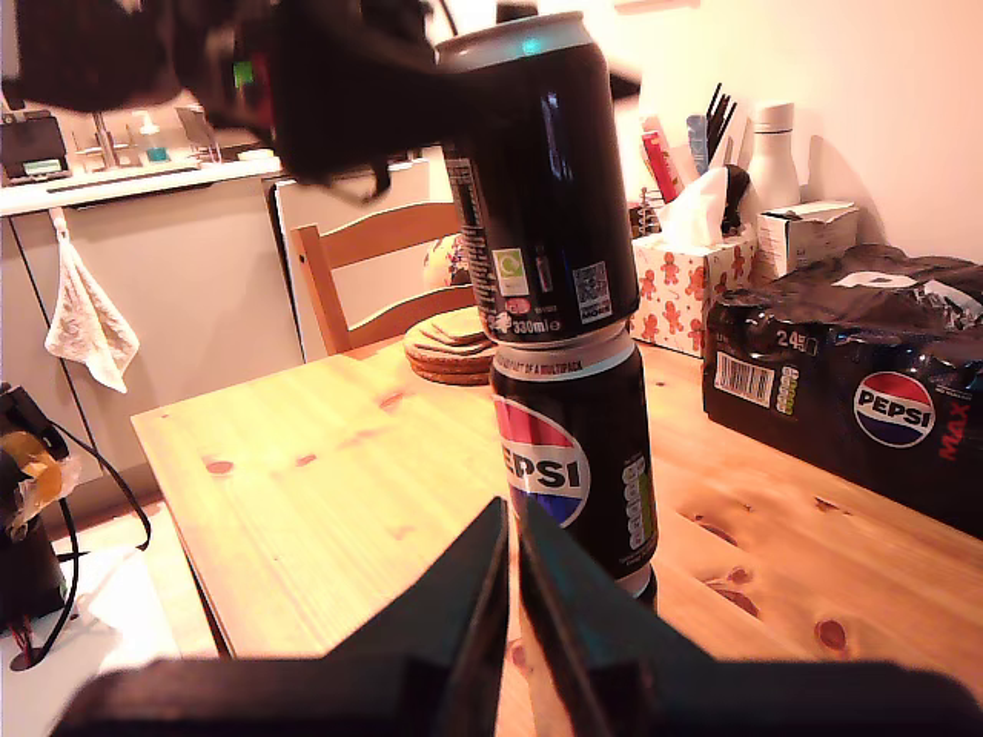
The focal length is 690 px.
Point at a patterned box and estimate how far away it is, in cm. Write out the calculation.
Pixel: (681, 280)
Opposite edges: (690, 353), (694, 247)
Span in the image = √((694 - 690)² + (353 - 247)²) = 106 px
Actual span ≈ 12.4 cm
Distance = focal length · actual span / span in the image = 690 · 12.4 / 106 = 80.7 cm
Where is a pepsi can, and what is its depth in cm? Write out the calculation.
Pixel: (572, 413)
Opposite edges: (508, 477), (648, 457)
Span in the image = √((648 - 508)² + (477 - 457)²) = 141 px
Actual span ≈ 6.0 cm
Distance = focal length · actual span / span in the image = 690 · 6.0 / 141 = 29.4 cm
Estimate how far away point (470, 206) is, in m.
0.25
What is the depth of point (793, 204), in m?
0.80
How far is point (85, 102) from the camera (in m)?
0.32
